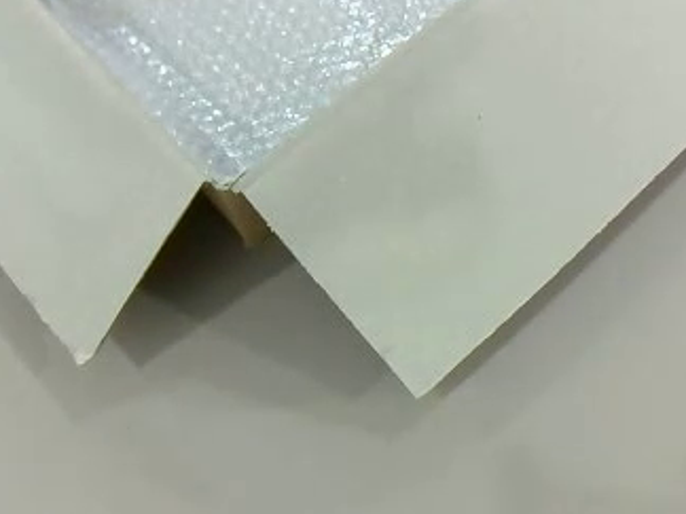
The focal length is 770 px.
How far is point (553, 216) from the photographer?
35.1cm

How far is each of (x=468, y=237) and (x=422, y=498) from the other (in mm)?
129

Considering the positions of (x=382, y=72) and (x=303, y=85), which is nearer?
(x=382, y=72)

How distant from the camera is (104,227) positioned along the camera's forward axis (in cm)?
30.1

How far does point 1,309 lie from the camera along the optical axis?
393 millimetres

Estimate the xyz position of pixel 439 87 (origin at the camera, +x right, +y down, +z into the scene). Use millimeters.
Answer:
(39, -71, 315)

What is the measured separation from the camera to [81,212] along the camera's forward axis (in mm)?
302

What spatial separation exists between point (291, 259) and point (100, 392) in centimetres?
12.0

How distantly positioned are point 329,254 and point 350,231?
0.01 meters

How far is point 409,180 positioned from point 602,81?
0.359ft

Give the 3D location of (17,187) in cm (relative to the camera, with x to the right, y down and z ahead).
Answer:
(-14.3, -3.4, 31.7)

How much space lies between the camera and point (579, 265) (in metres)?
0.39

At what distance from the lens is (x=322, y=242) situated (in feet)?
1.03

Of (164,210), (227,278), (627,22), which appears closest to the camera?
(164,210)

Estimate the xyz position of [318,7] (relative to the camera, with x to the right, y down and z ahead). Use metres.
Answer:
(-0.015, -0.142, 0.419)

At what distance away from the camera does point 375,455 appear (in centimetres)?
36.5

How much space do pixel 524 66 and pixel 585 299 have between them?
128 mm

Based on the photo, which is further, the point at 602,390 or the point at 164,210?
the point at 602,390

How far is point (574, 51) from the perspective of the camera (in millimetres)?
334

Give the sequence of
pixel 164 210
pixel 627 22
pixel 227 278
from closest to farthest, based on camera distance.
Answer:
pixel 164 210 < pixel 627 22 < pixel 227 278

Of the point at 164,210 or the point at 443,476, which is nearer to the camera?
the point at 164,210

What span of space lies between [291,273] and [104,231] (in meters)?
0.12

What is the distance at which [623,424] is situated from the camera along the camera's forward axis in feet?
1.20
